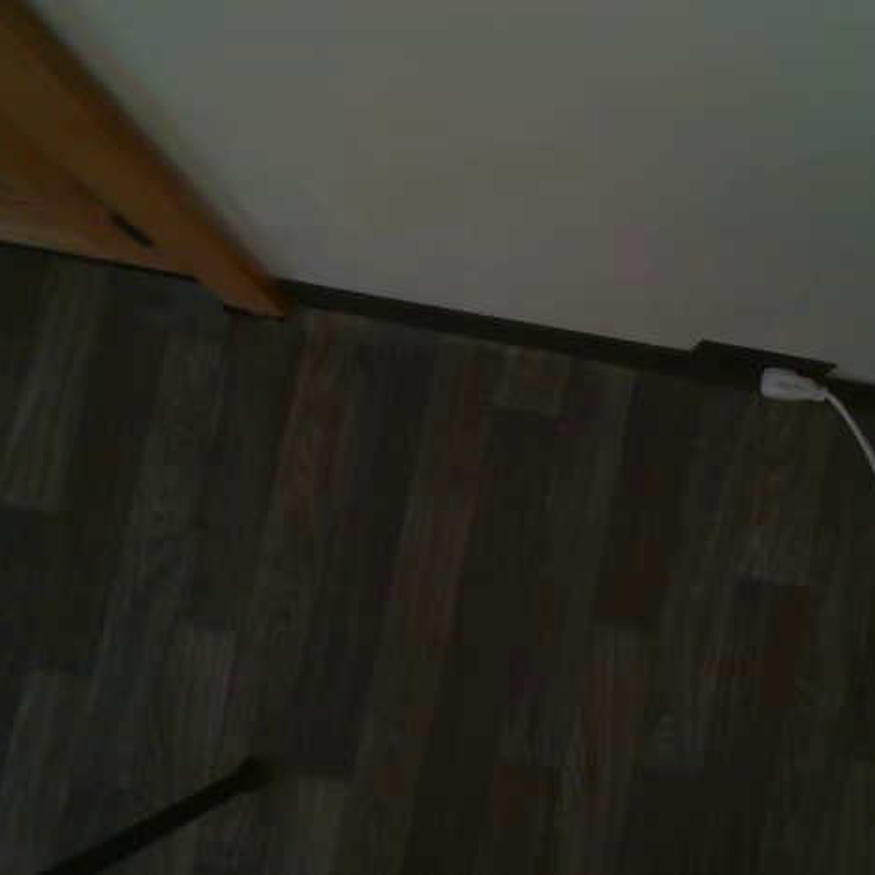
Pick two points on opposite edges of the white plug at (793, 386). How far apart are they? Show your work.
Real size ~ 6.3 cm
Opposite edges: (760, 382), (827, 390)
Apparent size = sqrt((827 - 760)**2 + (390 - 382)**2) = 67 px
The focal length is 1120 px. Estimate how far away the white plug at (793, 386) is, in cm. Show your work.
Distance from the camera = focal length * real size / apparent size = 1120 * 6.3 / 67 = 105.3 cm
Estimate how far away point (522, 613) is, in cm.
109.1
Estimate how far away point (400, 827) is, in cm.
108.5
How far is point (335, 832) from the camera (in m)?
1.085
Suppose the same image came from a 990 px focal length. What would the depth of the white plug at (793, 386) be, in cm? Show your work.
Distance from the camera = focal length * real size / apparent size = 990 * 6.3 / 67 = 93.1 cm
